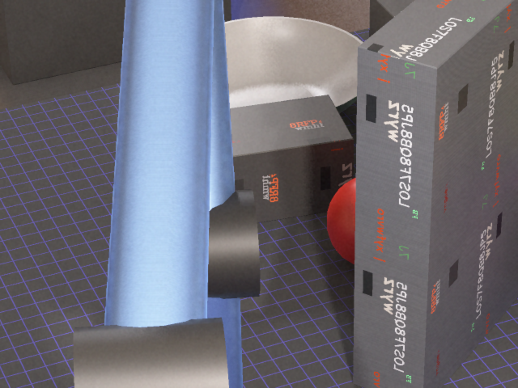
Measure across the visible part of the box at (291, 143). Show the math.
True size ≈ 10.0 cm
Edge pixels: (285, 100), (301, 215)
Apparent size = sqrt((301 - 285)^2 + (215 - 100)^2) = 116 px
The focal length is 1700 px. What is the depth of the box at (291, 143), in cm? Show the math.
Depth = focal length * true size / apparent size = 1700 * 10.0 / 116 = 146.6 cm
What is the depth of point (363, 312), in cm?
118.5
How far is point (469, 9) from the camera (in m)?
1.114
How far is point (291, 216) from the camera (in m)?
1.406
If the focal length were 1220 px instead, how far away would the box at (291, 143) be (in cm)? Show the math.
Depth = focal length * true size / apparent size = 1220 * 10.0 / 116 = 105.2 cm
